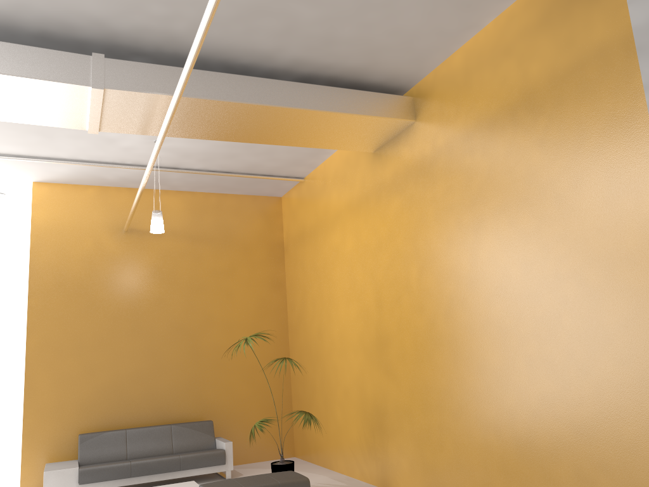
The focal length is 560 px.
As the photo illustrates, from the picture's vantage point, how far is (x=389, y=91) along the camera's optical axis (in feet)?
21.1

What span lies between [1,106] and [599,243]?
5.23 metres

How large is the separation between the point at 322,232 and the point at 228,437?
142 inches

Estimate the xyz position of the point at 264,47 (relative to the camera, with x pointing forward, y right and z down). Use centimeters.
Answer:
(535, -57, -187)

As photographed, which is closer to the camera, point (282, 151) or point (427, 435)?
point (427, 435)

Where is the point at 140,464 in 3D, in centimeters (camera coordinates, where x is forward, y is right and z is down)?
(740, -242, 291)

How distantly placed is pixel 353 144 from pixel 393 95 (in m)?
0.85

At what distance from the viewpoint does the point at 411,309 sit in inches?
247

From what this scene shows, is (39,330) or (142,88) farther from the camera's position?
(39,330)

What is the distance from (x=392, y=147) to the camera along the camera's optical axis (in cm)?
672

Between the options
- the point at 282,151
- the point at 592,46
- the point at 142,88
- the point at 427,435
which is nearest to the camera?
the point at 592,46

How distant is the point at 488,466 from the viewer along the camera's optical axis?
5057 millimetres

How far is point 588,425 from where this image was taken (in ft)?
13.5

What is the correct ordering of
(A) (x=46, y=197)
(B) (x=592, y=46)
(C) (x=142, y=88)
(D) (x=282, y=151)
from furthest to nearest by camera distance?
(A) (x=46, y=197)
(D) (x=282, y=151)
(C) (x=142, y=88)
(B) (x=592, y=46)

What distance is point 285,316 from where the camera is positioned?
9.80 meters

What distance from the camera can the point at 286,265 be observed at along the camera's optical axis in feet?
32.7

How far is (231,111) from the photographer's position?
18.4ft

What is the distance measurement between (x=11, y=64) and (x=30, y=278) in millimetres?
4513

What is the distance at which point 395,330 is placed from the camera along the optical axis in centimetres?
657

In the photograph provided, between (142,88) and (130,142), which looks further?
(130,142)

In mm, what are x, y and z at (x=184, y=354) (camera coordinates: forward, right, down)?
(8970, -2240, 1775)

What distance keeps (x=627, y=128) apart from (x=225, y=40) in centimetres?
345

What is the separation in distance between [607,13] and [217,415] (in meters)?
7.60
